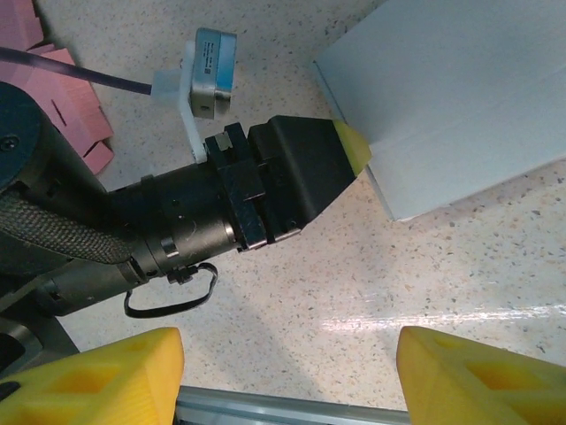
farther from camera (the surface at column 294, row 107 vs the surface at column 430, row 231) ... the surface at column 294, row 107
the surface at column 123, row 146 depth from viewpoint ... 17.0 inches
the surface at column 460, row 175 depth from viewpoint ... 8.3 inches
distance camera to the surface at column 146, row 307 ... 18.7 inches
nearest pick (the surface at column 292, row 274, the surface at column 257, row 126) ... the surface at column 257, row 126
